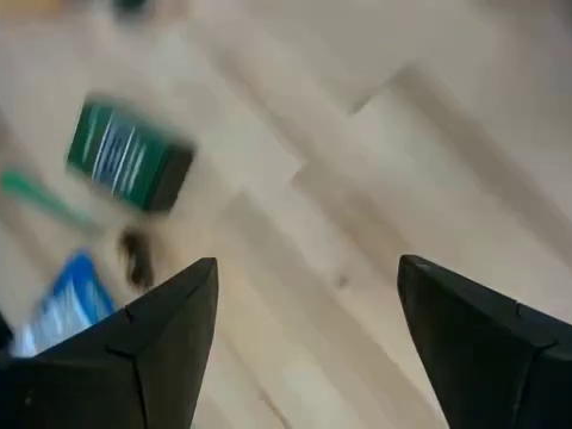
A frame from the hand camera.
What is the depth value of the surface at (520, 371)?
(a) 0.9 centimeters (b) 1.8 centimeters (c) 6.2 centimeters (d) 3.3 centimeters
Answer: (c)
Work out whether the surface at (109, 321) or the surface at (274, 154) is the more distant one.
(a) the surface at (274, 154) (b) the surface at (109, 321)
Answer: (a)
Tell me which of the surface at (192, 29) and the surface at (484, 176) sits nearer to the lens.
(a) the surface at (484, 176) (b) the surface at (192, 29)
Answer: (a)
